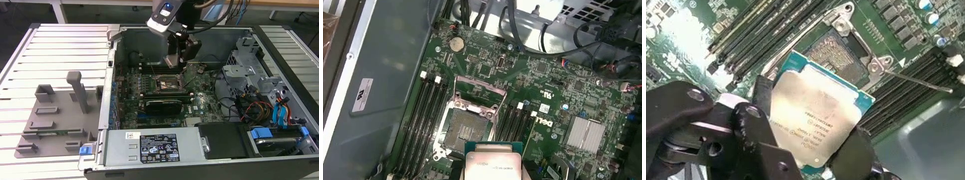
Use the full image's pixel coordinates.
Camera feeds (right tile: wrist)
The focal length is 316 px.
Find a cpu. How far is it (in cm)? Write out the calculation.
Location: (816, 125)
Opposite edges: (772, 90), (847, 136)
Size in pixels = √((847 − 772)² + (136 − 90)²) = 88 px
True size ≈ 4.2 cm
Depth = focal length × true size ÷ size in pixels = 316 × 4.2 ÷ 88 = 15.1 cm
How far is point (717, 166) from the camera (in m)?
0.107
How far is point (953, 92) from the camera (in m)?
0.280
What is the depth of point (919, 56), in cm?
26.6
